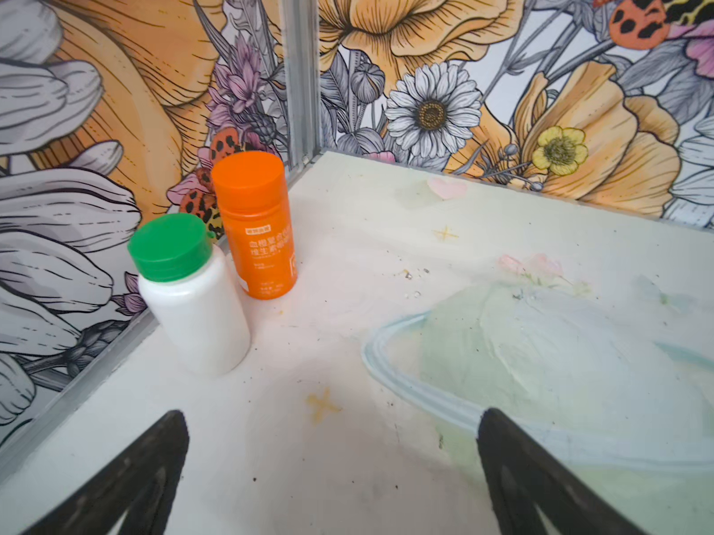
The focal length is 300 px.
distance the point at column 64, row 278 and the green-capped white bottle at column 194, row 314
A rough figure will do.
~15 cm
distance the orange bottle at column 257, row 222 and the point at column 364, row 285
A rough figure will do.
~12 cm
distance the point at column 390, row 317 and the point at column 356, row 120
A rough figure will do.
~33 cm
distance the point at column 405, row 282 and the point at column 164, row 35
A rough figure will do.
~30 cm
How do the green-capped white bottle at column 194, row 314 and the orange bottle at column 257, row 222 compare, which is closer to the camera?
the green-capped white bottle
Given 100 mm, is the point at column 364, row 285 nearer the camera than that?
no
